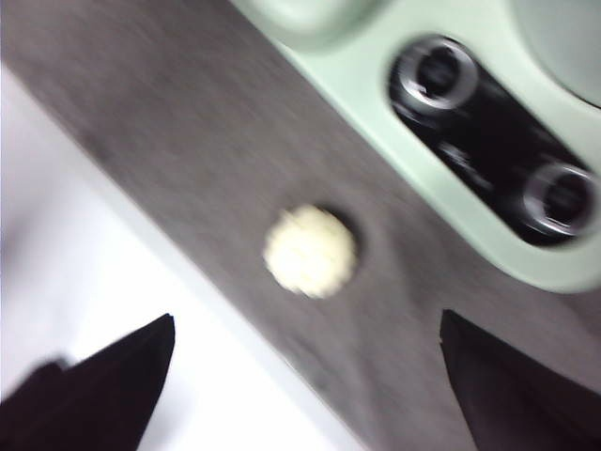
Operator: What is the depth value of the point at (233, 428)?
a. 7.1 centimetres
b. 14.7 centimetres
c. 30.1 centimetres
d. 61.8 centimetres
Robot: c. 30.1 centimetres
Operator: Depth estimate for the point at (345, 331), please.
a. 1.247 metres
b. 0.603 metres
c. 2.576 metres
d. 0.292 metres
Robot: d. 0.292 metres
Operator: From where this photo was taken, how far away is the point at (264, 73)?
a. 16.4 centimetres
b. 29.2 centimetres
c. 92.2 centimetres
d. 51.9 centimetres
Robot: b. 29.2 centimetres
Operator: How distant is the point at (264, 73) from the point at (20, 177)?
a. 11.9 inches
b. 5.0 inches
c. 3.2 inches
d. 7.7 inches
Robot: d. 7.7 inches
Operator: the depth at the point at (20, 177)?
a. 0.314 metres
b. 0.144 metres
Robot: a. 0.314 metres
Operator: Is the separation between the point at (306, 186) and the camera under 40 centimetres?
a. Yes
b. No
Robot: a. Yes
